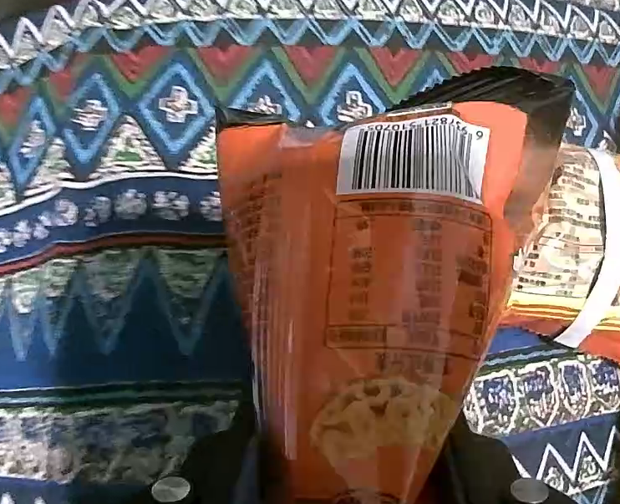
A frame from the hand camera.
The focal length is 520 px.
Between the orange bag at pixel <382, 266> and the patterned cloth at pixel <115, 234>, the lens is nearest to the orange bag.
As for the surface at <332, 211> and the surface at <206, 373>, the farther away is the surface at <206, 373>.
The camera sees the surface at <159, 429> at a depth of 150 millimetres.
